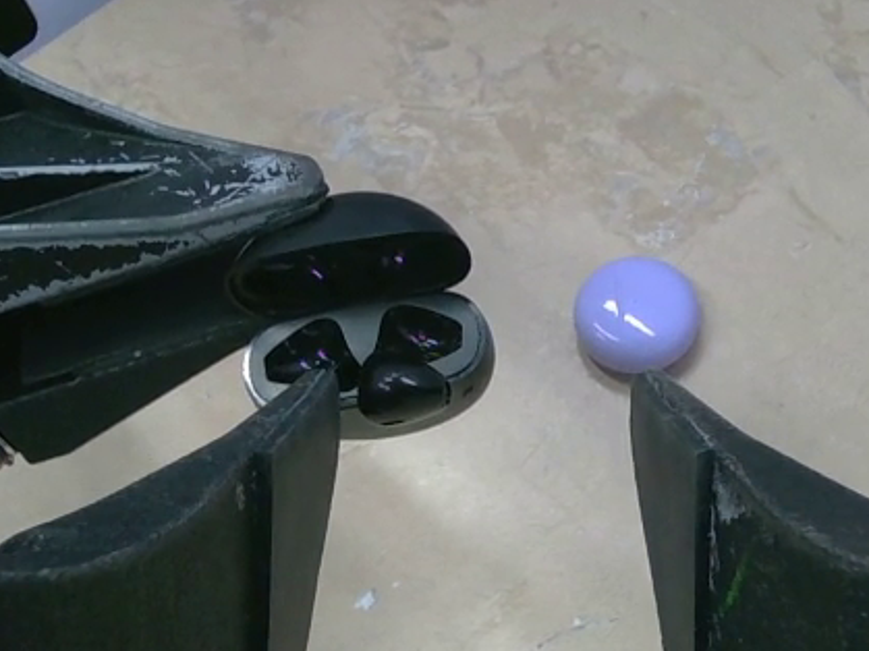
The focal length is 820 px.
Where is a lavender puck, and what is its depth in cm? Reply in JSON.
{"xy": [641, 314], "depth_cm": 31.7}
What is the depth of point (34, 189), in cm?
15.6
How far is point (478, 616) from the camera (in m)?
0.292
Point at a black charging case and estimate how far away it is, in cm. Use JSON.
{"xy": [357, 260], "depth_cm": 15.6}
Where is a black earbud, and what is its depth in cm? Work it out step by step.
Position in the image: (405, 390)
Edge pixels: (360, 382), (445, 407)
Span in pixels = √((445 − 360)² + (407 − 382)²) = 89 px
Actual span ≈ 1.7 cm
Depth = focal length × actual span / span in pixels = 820 × 1.7 / 89 = 15.7 cm
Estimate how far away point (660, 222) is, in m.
0.360
